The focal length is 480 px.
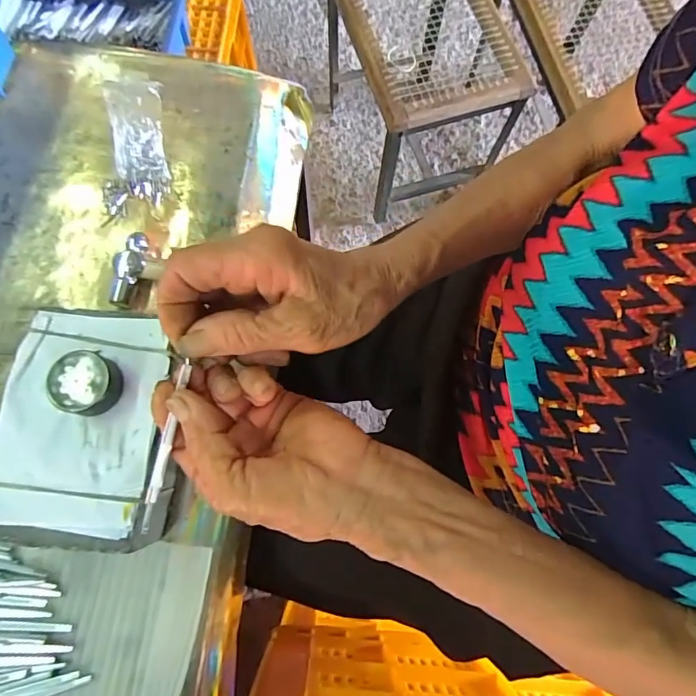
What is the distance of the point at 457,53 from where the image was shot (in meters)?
1.21

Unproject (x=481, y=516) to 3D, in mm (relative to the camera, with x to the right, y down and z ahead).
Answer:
(64, 81, 233)

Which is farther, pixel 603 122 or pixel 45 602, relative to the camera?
pixel 45 602

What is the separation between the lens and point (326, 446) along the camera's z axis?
0.23 m

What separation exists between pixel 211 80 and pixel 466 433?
1.276 ft

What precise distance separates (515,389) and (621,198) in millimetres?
120

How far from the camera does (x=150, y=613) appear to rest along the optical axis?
32.6 centimetres

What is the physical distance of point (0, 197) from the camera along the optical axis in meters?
0.42

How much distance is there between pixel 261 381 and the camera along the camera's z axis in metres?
0.22

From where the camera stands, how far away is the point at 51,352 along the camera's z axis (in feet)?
1.03

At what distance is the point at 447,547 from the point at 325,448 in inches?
2.81

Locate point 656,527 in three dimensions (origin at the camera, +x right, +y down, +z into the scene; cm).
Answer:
(13.9, 8.1, 21.8)

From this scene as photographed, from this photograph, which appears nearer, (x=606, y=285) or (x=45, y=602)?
(x=606, y=285)

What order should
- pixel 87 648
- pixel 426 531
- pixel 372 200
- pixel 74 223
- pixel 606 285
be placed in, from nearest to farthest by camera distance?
pixel 426 531 < pixel 606 285 < pixel 87 648 < pixel 74 223 < pixel 372 200

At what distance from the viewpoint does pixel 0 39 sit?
42.7 centimetres

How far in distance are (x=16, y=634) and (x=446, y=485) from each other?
0.30m

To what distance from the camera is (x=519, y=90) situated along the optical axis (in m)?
0.76

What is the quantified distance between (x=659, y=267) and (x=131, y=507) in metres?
0.31

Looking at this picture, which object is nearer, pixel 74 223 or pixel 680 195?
pixel 680 195

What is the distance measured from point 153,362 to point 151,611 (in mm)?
169

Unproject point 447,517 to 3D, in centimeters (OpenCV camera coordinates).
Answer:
(4.7, 7.9, 22.6)

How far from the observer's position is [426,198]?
1071 mm

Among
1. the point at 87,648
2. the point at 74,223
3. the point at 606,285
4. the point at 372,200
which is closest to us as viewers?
the point at 606,285
